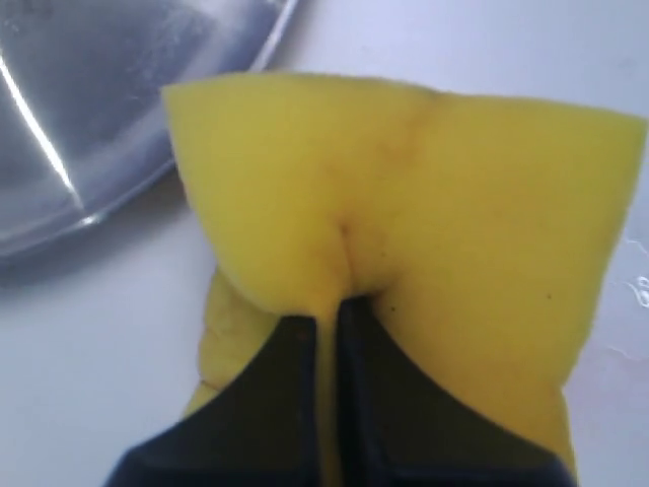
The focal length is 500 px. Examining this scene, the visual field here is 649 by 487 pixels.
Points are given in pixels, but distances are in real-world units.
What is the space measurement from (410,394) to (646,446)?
0.418ft

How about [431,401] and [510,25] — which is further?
[510,25]

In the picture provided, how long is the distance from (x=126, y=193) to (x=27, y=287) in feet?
0.146

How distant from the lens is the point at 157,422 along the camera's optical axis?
164 mm

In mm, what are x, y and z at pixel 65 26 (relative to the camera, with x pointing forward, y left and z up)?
(168, 85, 64)

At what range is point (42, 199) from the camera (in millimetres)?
166

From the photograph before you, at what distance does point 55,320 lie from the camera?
166 mm

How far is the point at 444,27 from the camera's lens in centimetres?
16.8

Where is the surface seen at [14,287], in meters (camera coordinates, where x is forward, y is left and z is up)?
(0.166, 0.101, -0.022)

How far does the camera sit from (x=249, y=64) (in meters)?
0.167

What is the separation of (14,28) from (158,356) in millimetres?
119

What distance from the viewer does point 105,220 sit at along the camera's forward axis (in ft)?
0.544

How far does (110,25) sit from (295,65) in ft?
0.206

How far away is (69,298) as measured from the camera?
0.544ft

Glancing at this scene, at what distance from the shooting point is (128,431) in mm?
164

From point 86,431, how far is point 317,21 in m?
0.155

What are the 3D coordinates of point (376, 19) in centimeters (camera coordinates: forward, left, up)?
(16.8, -1.8, 6.7)

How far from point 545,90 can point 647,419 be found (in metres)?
0.110

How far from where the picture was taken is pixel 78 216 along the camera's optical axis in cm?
16.6
